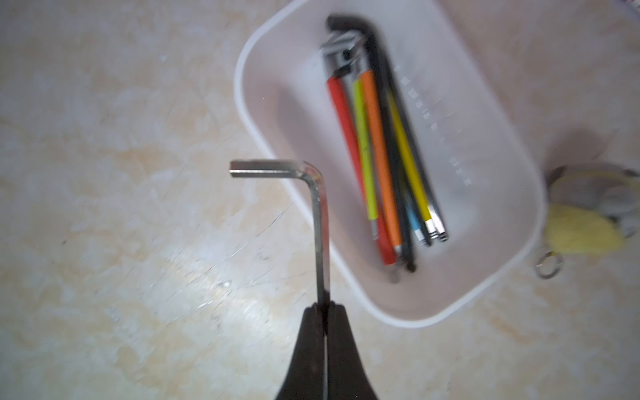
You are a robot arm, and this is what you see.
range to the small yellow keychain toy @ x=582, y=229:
20.4 cm
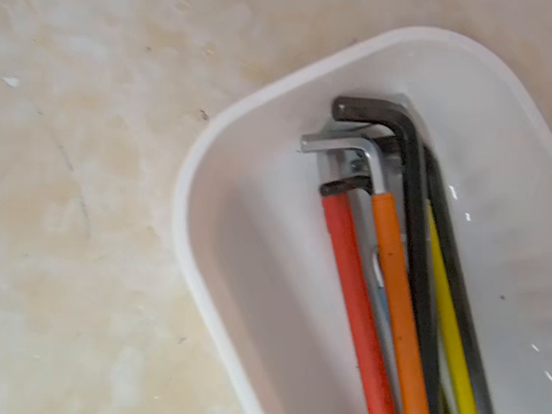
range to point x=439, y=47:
22.6 cm
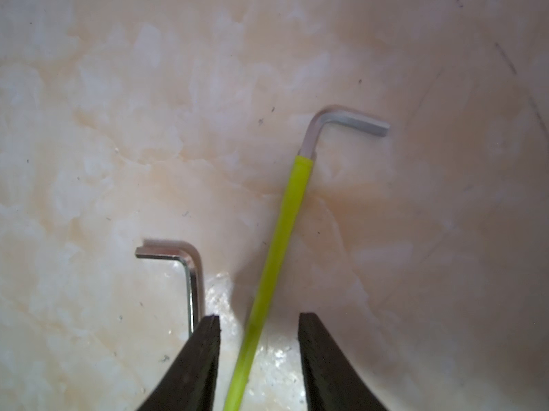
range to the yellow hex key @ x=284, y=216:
10.2 cm
